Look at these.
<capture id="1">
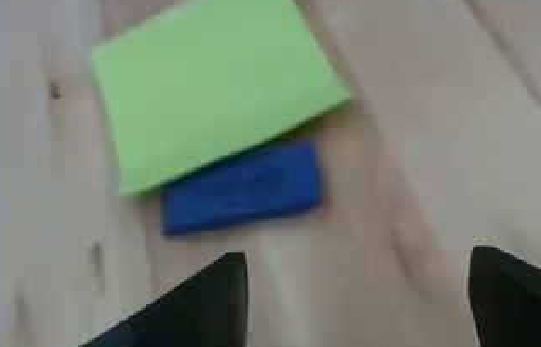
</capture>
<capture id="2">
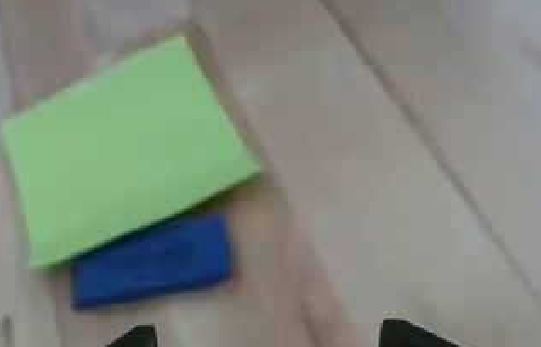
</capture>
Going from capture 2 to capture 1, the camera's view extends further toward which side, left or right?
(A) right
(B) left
B

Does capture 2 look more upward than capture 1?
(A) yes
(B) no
A

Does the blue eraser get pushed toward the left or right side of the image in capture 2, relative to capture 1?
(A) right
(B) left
B

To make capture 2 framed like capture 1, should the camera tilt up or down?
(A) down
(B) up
A

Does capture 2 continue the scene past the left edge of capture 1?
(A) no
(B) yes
A

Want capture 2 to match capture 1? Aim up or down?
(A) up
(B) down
B

